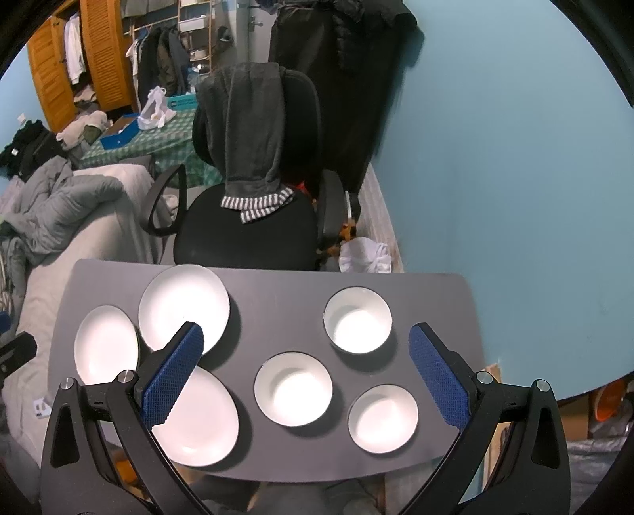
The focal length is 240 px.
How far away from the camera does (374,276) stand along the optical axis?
0.436m

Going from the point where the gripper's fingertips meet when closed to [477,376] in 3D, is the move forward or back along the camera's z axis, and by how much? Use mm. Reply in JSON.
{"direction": "back", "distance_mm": 68}

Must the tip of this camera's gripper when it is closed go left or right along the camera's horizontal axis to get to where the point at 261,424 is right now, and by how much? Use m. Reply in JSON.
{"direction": "left", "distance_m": 0.068}

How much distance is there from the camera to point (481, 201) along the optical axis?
41.6 cm

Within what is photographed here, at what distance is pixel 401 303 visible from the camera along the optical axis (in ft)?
1.346

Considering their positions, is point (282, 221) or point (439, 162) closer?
point (439, 162)

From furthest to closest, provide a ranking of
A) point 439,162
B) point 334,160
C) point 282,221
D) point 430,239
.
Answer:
point 334,160
point 282,221
point 430,239
point 439,162

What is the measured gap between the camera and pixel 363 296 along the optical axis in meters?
0.373

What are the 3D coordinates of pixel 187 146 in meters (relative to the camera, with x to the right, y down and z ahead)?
(-0.687, -0.616, 1.181)

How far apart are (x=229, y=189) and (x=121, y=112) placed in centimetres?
180.0

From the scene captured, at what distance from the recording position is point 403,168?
76.2cm

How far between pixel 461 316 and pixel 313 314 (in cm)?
29.5

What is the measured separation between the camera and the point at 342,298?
1.226 ft

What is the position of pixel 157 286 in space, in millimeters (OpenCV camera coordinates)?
(-257, 55, 360)

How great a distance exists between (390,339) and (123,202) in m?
1.074

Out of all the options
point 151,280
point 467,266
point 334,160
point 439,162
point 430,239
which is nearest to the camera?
point 151,280

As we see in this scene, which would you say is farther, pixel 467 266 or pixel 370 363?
pixel 467 266

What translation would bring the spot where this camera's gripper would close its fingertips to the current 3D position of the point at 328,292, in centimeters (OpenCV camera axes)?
(3.4, 2.8, 28.4)

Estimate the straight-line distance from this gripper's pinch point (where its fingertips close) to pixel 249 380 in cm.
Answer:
26.2

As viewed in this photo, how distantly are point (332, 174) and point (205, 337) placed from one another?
0.542 meters

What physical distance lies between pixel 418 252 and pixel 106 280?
0.819m

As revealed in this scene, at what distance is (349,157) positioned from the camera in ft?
3.400

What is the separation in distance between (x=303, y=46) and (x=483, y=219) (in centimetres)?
77.0

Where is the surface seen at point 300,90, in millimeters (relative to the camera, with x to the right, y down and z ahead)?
(-22, -467, 586)

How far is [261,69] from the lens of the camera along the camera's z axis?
545mm

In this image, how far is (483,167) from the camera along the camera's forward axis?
0.395 metres

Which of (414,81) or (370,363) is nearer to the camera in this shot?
(370,363)
